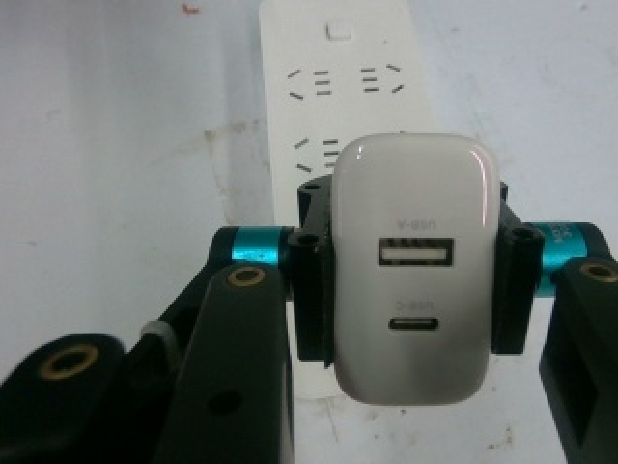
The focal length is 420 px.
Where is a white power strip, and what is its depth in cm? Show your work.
Pixel: (342, 72)
Edges: (266, 113), (428, 101)
Span in the image = √((428 − 266)² + (113 − 101)²) = 162 px
Physical span ≈ 8.5 cm
Distance from the camera = focal length × physical span ÷ span in the image = 420 × 8.5 ÷ 162 = 22.0 cm
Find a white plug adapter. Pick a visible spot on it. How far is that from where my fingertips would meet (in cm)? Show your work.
Where the fingertips would meet: pixel (397, 256), depth ≈ 11.2 cm
White plug adapter: pixel (414, 190), depth ≈ 8.8 cm
Ahead = object depth − fingertip depth = 8.8 − 11.2 = -2.4 cm
Right of the fingertips ≈ 0.2 cm
Down from the fingertips ≈ -1.5 cm
Straight-line distance = √(ahead² + right² + down²) = √((-2.4)² + 0.2² + (-1.5)²) = 2.8 cm
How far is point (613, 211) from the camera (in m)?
0.24
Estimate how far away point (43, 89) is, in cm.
24.0
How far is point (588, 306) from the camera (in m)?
0.07
